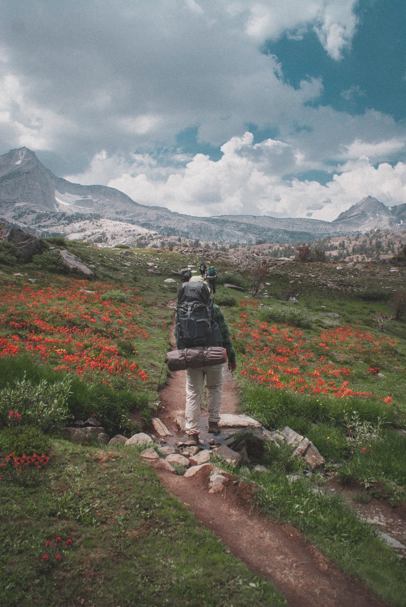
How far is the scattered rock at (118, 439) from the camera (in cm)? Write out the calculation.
Edges: (109, 441), (127, 440)
Real size ~ 38.9 cm
Size in pixels = sqrt((127 - 109)**2 + (441 - 440)**2) = 18 px
Focal length ~ 270 px
Distance = focal length * real size / size in pixels = 270 * 38.9 / 18 = 583.5 cm
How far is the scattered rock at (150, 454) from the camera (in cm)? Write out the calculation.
Edges: (140, 454), (158, 454)
Real size ~ 36.4 cm
Size in pixels = 158 - 140 = 18 px
Distance = focal length * real size / size in pixels = 270 * 36.4 / 18 = 546.0 cm
